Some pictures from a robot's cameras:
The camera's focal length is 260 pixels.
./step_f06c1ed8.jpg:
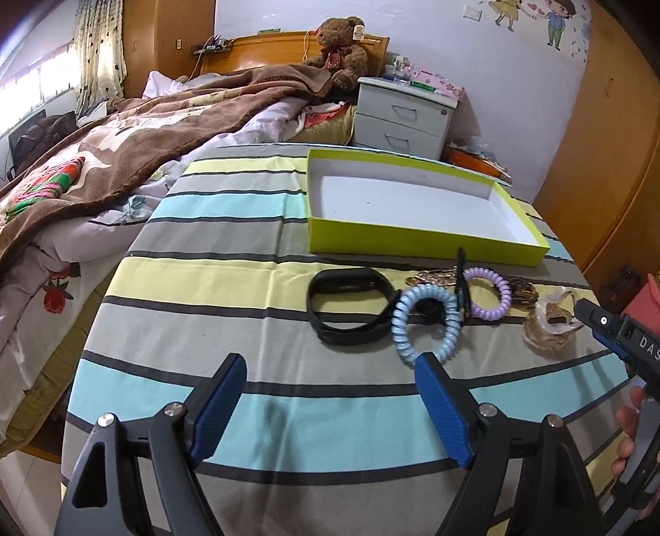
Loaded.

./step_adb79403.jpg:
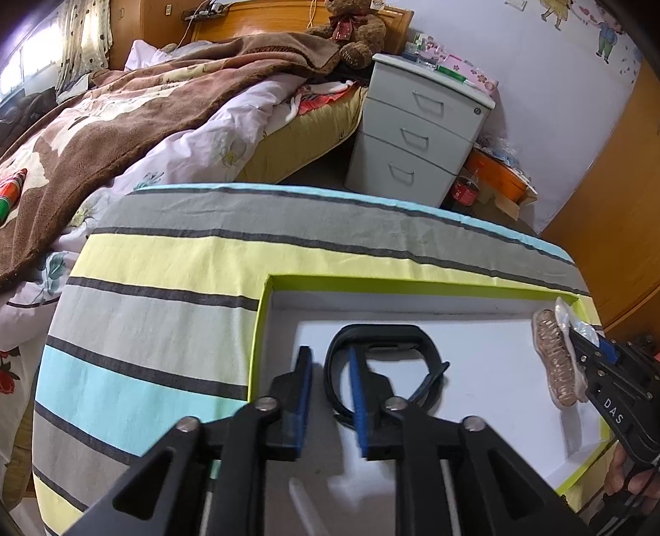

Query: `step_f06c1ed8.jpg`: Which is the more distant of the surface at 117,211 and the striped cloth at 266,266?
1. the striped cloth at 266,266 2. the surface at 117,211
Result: 2. the surface at 117,211
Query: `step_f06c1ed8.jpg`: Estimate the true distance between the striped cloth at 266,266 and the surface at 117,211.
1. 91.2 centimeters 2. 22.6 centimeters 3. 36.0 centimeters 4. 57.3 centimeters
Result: 3. 36.0 centimeters
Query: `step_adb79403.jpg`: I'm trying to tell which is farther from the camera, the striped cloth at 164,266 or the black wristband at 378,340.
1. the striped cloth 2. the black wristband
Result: 1. the striped cloth
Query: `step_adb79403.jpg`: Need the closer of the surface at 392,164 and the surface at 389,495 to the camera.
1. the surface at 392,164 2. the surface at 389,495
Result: 2. the surface at 389,495
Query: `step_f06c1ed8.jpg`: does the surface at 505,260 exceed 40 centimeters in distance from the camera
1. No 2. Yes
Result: 1. No
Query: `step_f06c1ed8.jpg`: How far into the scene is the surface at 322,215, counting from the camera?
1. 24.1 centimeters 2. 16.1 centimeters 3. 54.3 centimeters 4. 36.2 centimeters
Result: 1. 24.1 centimeters
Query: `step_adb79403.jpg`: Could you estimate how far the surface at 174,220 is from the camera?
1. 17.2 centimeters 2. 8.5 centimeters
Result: 1. 17.2 centimeters
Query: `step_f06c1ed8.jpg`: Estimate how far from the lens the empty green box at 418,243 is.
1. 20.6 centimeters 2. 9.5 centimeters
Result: 1. 20.6 centimeters
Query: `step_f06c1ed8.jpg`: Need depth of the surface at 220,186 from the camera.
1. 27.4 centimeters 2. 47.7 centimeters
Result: 1. 27.4 centimeters
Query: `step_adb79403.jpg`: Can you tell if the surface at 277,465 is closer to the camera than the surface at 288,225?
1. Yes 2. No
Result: 1. Yes
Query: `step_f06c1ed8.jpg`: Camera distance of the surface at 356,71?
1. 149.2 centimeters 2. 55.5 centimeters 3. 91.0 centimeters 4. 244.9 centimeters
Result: 3. 91.0 centimeters
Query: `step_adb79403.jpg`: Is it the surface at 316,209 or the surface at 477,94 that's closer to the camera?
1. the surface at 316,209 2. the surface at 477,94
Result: 1. the surface at 316,209
